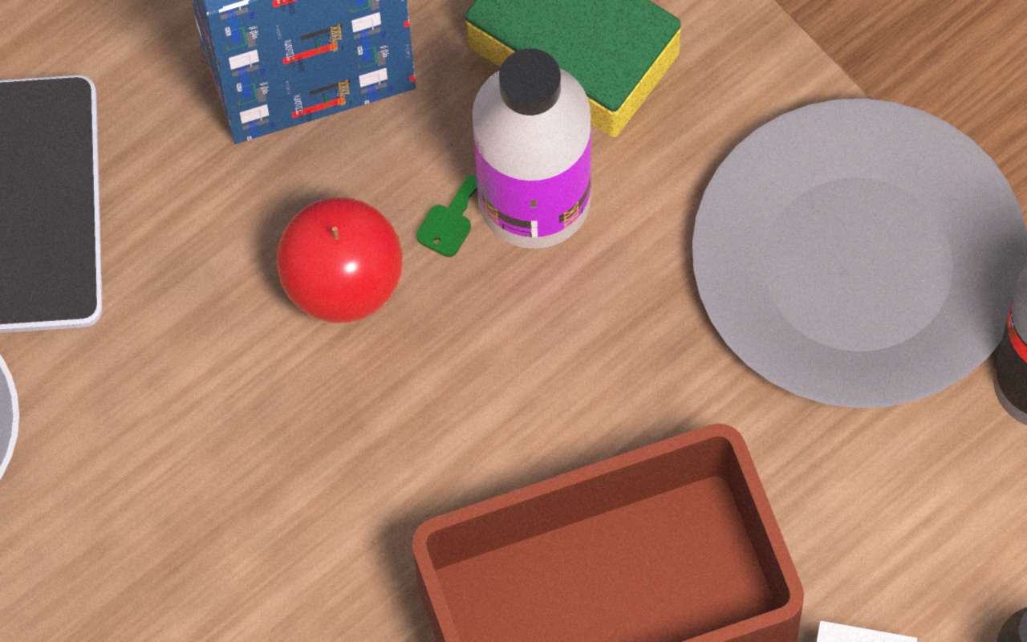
Q1. depth of the spot at [793, 5]
[m] No need to be exact. Return JSON.
A1. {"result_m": 2.8}

Q2. If I drew a straight line from the sponge at pixel [585, 46] to the plate at pixel [859, 253], how long would it be? [m] No need to be exact. Return JSON.
A2. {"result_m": 0.2}

Q3. Distance of the key at pixel [448, 222] from the lens? [m] No need to be exact. Return JSON.
A3. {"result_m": 2.0}

Q4. What distance separates the sponge at pixel [585, 46] from the camera? [m] No need to be exact. Return JSON.
A4. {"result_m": 2.0}

Q5. The plate at pixel [859, 253] — depth? [m] No need to be exact. Return JSON.
A5. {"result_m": 2.0}

Q6. What's the length of the vector from the key at pixel [448, 222] to the bottle at pixel [533, 151]? [m] No need to be exact. Return JSON.
A6. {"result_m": 0.1}

Q7. From the camera's point of view, is the bottle at pixel [533, 151] more than 3.1 m away? Return JSON.
A7. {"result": false}

Q8. How far into the scene is the spot at [43, 18], counting from the camera? [m] No need to be exact. Return JSON.
A8. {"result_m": 2.1}

